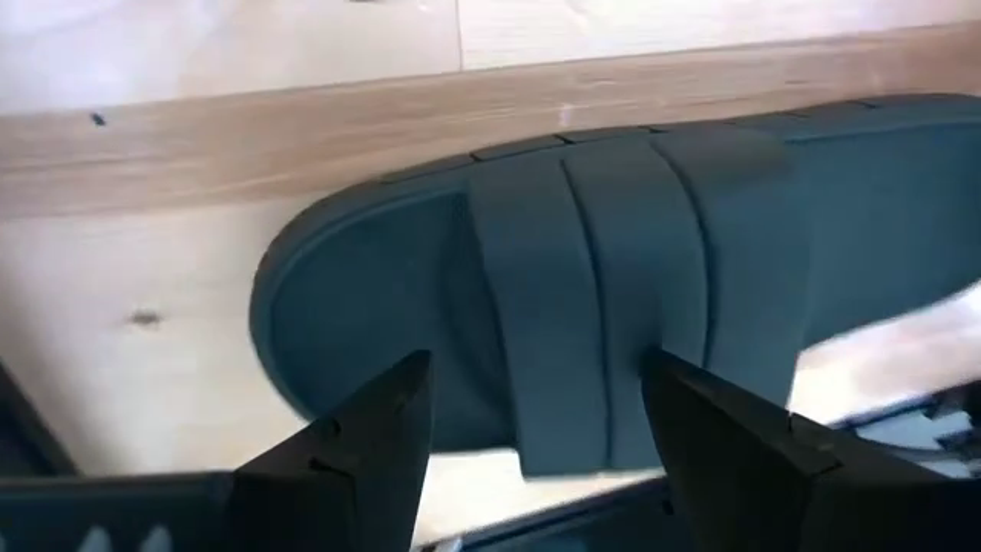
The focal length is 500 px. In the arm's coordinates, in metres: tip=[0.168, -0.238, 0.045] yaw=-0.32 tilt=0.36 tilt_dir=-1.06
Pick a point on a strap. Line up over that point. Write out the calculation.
Strap: at (523, 204)
Where the gripper would land: (530, 347)
Gap right in the image ≈ 0.002 m
Gap up in the image ≈ 0.028 m
Image right, in the arm's axes = (cos(yaw), sin(yaw)) = (cos(-0.32), sin(-0.32)) = (0.949, -0.315)
Image up, in the arm's axes = (-sin(yaw), cos(yaw)) = (0.315, 0.949)
Move = gap right × image right + gap up × image up = 0.002 × (0.949, -0.315) + 0.028 × (0.315, 0.949) = (0.011, 0.026) m
New position = tip + move = (0.168, -0.238) + (0.011, 0.026) = (0.179, -0.212) m
Distance to move = √(0.011² + 0.026²) = 0.028 m
Already lined up (within 0.02 m)? 0.028 ≥ 0.02, so no
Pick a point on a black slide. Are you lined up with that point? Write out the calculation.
Black slide: at (716, 239)
Where the gripper would land: (530, 347)
Gap right in the image ≈ 0.043 m
Gap up in the image ≈ 0.023 m
Image right, in the arm's axes = (cos(yaw), sin(yaw)) = (cos(-0.32), sin(-0.32)) = (0.949, -0.315)
Image up, in the arm's axes = (-sin(yaw), cos(yaw)) = (0.315, 0.949)
Move = gap right × image right + gap up × image up = 0.043 × (0.949, -0.315) + 0.023 × (0.315, 0.949) = (0.048, 0.008) m
New position = tip + move = (0.168, -0.238) + (0.048, 0.008) = (0.216, -0.230) m
Distance to move = √(0.048² + 0.008²) = 0.049 m
Lined up (within 0.02 m)? 0.049 ≥ 0.02, so no
